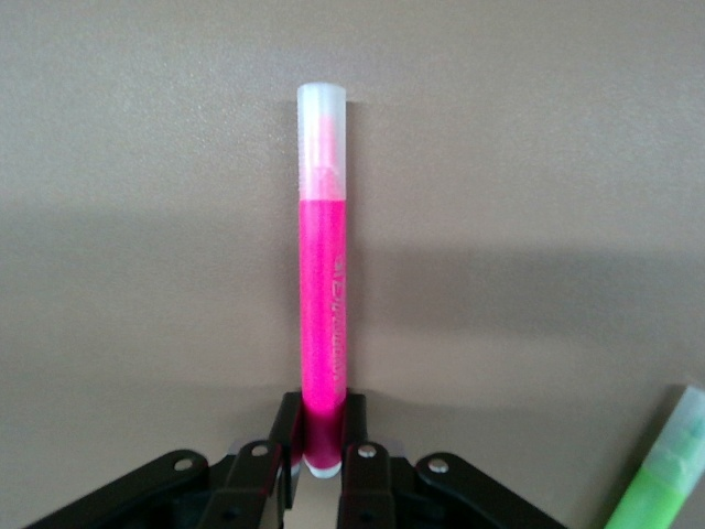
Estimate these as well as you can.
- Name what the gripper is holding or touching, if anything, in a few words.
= A pink marker with a translucent cap
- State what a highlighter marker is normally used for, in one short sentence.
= It is normally used to mark important text in a bright color.
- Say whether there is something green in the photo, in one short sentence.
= Yes, there is something green in the photo.
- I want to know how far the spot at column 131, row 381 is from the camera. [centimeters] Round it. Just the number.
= 17
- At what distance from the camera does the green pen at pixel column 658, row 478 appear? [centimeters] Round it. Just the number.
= 15
